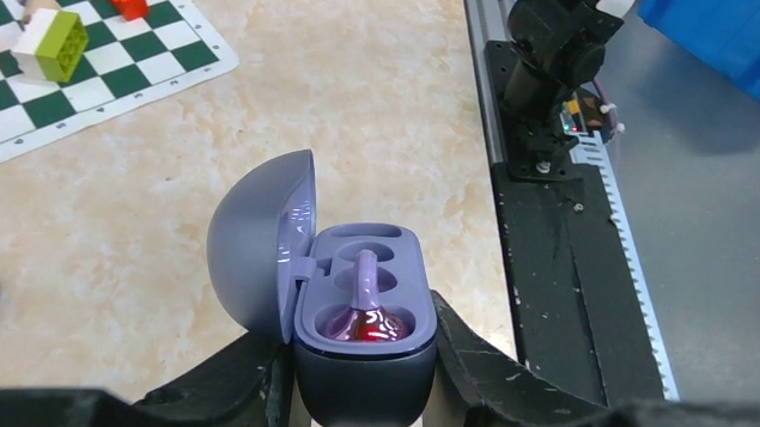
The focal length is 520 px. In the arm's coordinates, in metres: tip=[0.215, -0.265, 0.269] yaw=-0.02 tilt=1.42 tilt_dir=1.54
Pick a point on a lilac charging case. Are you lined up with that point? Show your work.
Lilac charging case: at (280, 268)
Where the gripper would land if lowered straight down: (365, 302)
Error right in the picture: about -0.021 m
Error up in the picture: about -0.015 m, after correcting for the viewing angle (in raw pixels, the point is above the landing spot)
Picture right, in the arm's axes = (cos(yaw), sin(yaw)) = (cos(-0.02), sin(-0.02)) = (1.000, -0.020)
Picture up, in the arm's axes = (-sin(yaw), cos(yaw)) = (0.020, 1.000)
Move = error right * picture right + error up * picture up = -0.021 * (1.000, -0.020) + (-0.015) * (0.020, 1.000) = (-0.021, -0.015) m
Target = tip + move = (0.215, -0.265) + (-0.021, -0.015) = (0.194, -0.280) m
Distance to move = sqrt((-0.021)^2 + (-0.015)^2) = 0.026 m
Lined up (within 0.02 m)? 0.026 >= 0.02, so no
